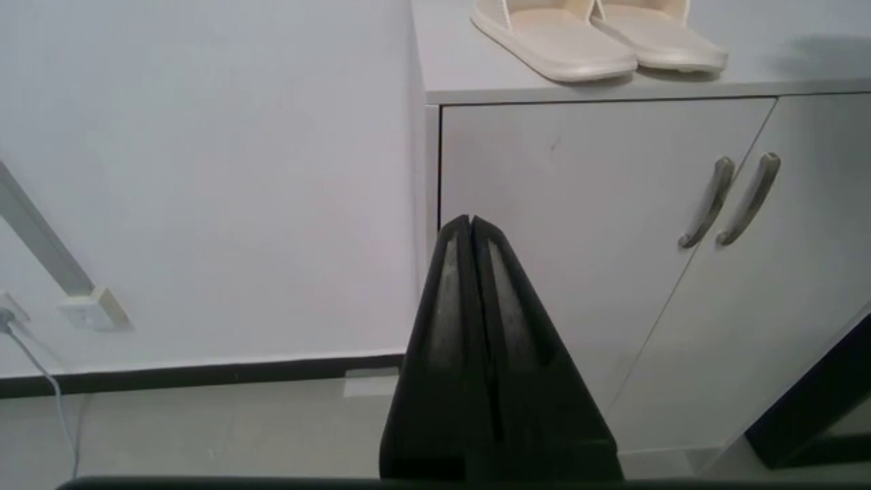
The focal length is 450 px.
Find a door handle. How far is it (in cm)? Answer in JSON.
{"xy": [724, 169], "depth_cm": 33.8}
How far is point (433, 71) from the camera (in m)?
0.288
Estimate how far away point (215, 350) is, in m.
0.853
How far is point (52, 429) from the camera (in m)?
0.848
